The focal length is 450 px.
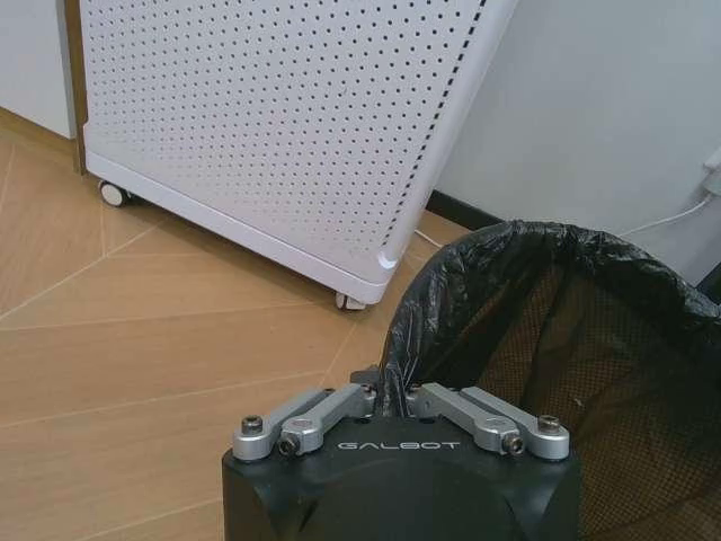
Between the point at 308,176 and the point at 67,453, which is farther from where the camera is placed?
the point at 308,176

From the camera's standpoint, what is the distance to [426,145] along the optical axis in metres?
0.554

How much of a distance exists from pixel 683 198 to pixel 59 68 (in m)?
1.207

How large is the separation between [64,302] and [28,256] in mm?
115

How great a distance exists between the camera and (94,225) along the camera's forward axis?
29.19 inches

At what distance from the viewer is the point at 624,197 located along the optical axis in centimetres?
98.2

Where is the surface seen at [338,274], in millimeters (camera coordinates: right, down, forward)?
(-38, -5, 692)

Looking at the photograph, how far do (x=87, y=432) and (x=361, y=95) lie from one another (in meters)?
0.498

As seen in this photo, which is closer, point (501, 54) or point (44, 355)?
point (44, 355)

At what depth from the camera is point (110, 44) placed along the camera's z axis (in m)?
0.617

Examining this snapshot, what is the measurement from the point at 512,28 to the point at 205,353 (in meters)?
0.849

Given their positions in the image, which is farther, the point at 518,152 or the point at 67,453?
the point at 518,152

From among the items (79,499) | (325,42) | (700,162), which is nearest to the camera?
(79,499)

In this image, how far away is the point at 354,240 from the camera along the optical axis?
0.651 meters

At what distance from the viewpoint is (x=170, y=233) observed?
2.575 ft

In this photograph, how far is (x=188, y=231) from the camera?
2.643 ft

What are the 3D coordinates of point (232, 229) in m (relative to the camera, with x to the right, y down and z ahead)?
(-0.210, -0.078, 0.715)

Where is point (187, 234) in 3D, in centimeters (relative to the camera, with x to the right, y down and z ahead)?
(-31.5, -7.6, 79.6)

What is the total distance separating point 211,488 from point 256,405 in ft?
0.386

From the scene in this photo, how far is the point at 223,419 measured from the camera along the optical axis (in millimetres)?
547

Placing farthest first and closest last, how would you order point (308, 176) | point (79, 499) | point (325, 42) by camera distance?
point (308, 176) → point (325, 42) → point (79, 499)

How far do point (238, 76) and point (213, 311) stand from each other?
337mm

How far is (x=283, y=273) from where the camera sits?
0.794 metres
